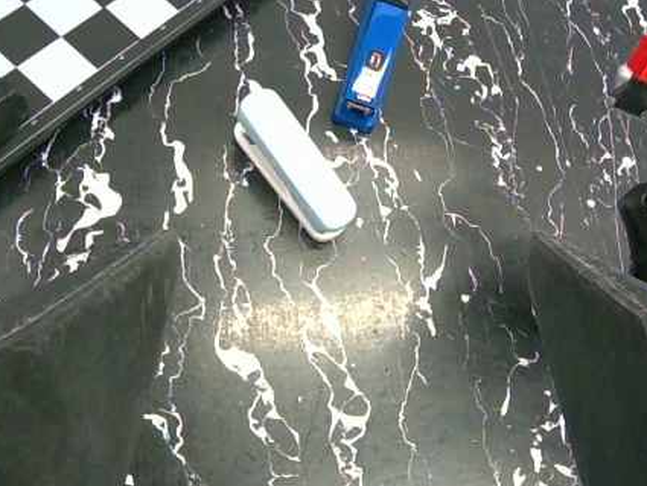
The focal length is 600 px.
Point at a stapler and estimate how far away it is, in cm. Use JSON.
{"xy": [268, 131], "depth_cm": 38.0}
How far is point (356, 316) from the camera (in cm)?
39.5
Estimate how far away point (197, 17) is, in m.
0.429
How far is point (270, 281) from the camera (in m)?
0.391
